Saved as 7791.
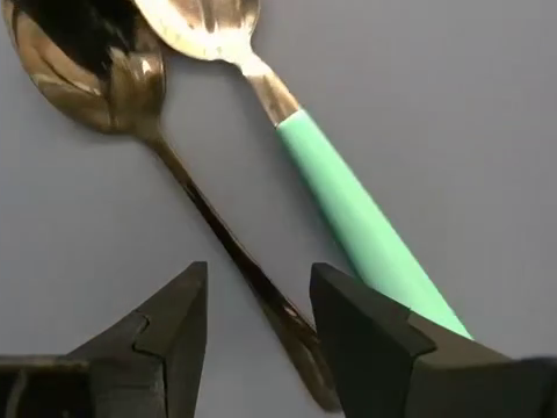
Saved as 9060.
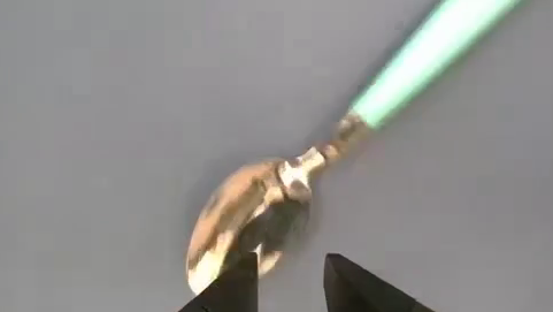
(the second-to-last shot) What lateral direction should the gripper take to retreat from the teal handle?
left
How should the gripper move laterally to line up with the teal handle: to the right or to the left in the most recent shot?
right
